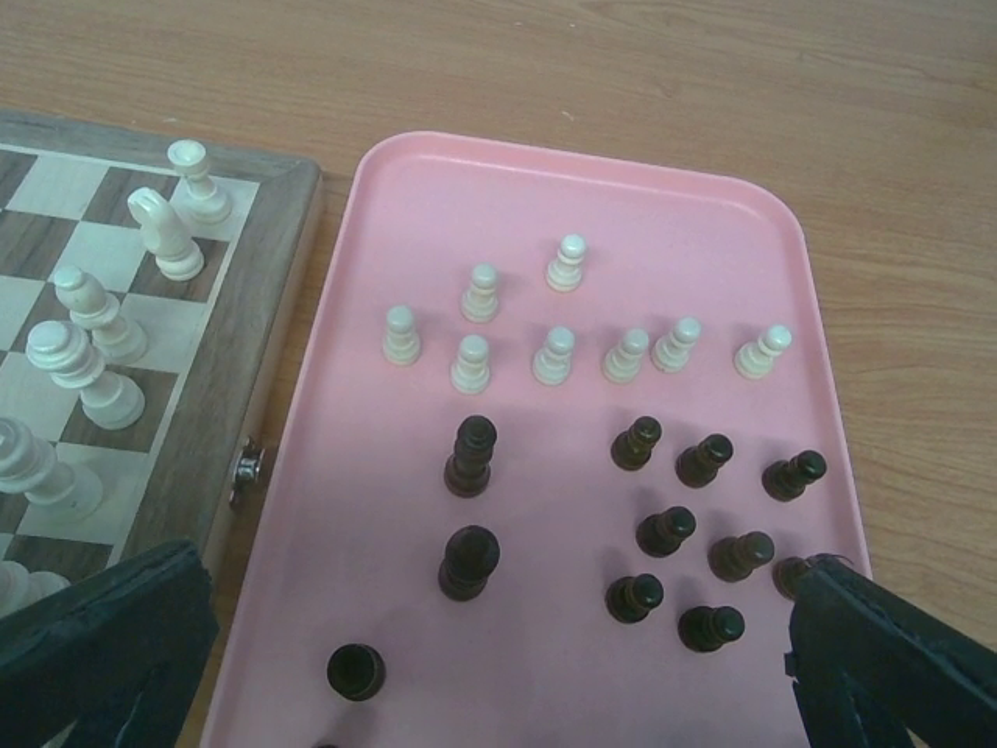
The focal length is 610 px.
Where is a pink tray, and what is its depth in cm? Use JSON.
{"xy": [527, 663], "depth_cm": 20.6}
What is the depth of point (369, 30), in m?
0.360
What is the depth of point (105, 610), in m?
0.071
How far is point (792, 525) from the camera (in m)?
0.240
